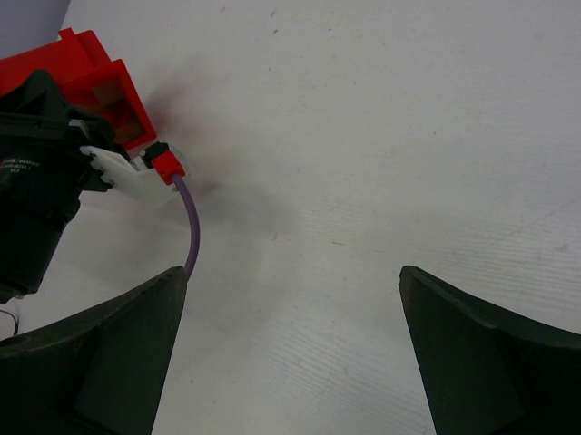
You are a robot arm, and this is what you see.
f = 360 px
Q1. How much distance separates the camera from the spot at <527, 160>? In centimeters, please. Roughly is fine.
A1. 24 centimeters.

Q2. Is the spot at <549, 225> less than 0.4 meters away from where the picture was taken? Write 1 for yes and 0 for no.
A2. 1

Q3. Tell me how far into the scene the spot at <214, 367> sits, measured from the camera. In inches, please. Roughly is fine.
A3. 13 inches.

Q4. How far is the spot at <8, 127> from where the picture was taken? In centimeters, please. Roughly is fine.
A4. 27 centimeters.

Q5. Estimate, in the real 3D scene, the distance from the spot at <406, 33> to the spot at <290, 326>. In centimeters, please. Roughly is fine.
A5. 27 centimeters.

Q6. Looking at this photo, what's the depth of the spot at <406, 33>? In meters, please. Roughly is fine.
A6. 0.31 meters.

